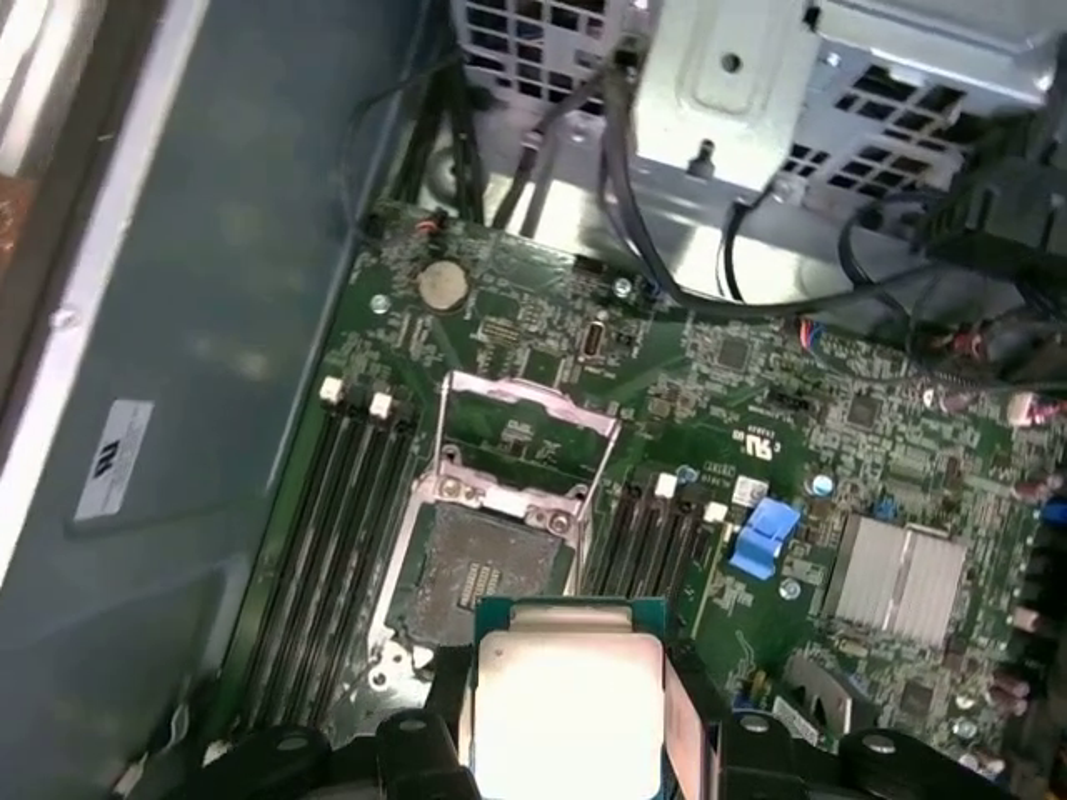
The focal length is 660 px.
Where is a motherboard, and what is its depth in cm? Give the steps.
Location: (524, 425)
Edges: (288, 459), (1024, 679)
Apparent size = sqrt((1024 - 288)^2 + (679 - 459)^2) = 768 px
Real size ≈ 31.1 cm
Depth = focal length * real size / apparent size = 660 * 31.1 / 768 = 26.7 cm
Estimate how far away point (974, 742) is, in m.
0.264
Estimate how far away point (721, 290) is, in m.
0.289
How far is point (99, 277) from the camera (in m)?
0.125
